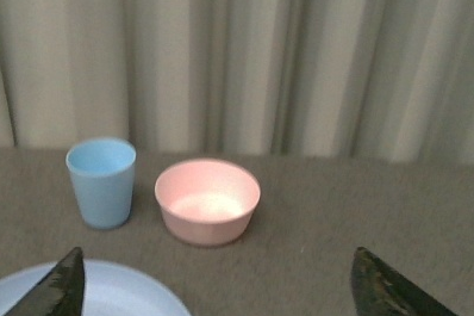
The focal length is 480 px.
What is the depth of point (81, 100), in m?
0.663
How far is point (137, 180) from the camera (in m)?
0.642
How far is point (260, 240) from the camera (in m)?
0.534
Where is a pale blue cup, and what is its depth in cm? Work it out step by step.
Position in the image: (100, 162)
Opposite edges: (100, 138), (100, 228)
Span in pixels = 228 - 138 = 90 px
Actual span: about 10.7 cm
Distance = focal length * actual span / span in pixels = 480 * 10.7 / 90 = 57.1 cm
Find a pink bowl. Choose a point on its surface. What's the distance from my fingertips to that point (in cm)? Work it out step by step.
Where the fingertips would meet: at (208, 260), depth: about 10.0 cm
Pink bowl: at (209, 196), depth: about 60.2 cm
Ahead = object depth - fingertip depth = 60.2 - 10.0 = 50.2 cm
Right of the fingertips: about 4.0 cm
Down from the fingertips: about 3.1 cm
Total distance = sqrt(ahead^2 + right^2 + down^2) = sqrt(50.2^2 + 4.0^2 + 3.1^2) = 50.5 cm
